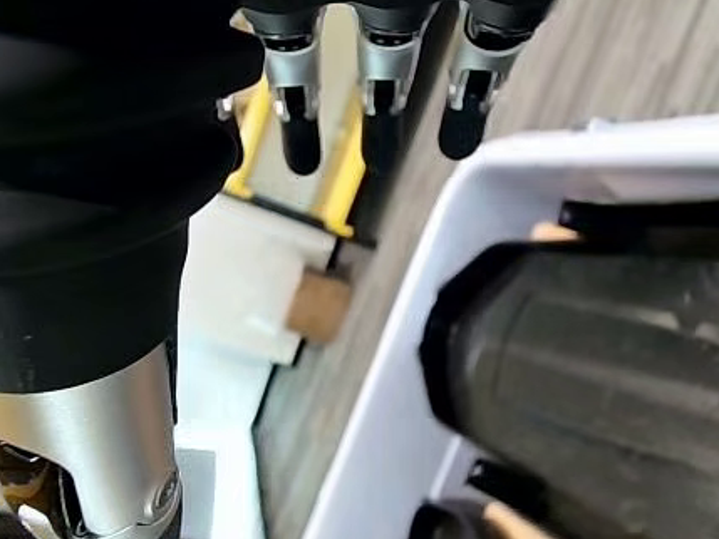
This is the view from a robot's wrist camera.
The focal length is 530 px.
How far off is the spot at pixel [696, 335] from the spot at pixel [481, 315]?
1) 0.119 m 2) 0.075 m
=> 1
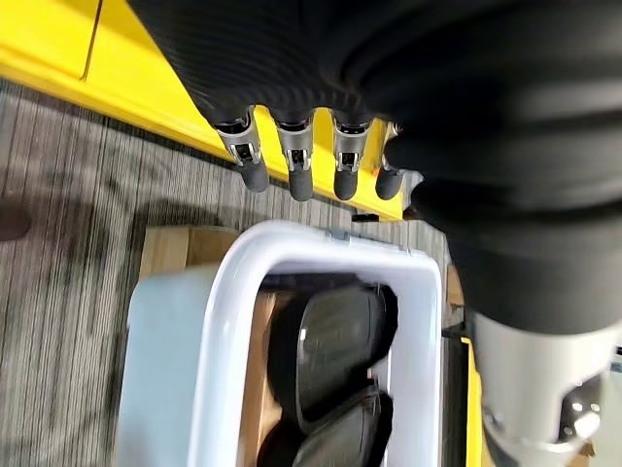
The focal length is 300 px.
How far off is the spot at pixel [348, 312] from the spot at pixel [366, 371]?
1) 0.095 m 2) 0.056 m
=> 1
